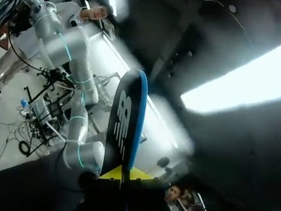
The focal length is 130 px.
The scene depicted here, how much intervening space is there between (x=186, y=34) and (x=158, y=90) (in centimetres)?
318.6

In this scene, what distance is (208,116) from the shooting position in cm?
331.3

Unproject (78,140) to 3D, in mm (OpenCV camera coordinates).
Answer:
(-258, 142, 457)

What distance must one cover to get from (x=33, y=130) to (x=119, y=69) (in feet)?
14.223

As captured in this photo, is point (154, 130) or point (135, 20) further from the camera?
point (154, 130)

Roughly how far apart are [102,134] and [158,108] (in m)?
3.187

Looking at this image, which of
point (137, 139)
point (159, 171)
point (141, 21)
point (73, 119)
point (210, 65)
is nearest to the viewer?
point (137, 139)

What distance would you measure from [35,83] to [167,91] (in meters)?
4.426

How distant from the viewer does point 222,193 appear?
8.507ft

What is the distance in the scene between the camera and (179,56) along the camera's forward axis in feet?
9.873

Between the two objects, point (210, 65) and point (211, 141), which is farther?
point (211, 141)

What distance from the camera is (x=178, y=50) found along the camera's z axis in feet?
8.795

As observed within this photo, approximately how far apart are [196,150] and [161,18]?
505.1 centimetres

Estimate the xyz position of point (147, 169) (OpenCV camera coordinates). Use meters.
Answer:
(0.340, 2.536, 4.518)

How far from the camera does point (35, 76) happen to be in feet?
7.133

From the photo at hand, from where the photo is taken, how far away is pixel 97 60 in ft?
16.616

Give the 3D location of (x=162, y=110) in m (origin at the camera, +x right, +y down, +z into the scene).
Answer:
(0.897, 0.169, 5.018)

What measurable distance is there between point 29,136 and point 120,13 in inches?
193.47

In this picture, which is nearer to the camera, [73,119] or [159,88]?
[73,119]

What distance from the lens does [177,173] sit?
462.8 centimetres

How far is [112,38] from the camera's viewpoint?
442.1 cm

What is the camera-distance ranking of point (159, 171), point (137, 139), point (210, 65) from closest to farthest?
point (137, 139) < point (210, 65) < point (159, 171)

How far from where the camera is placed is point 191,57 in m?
2.619
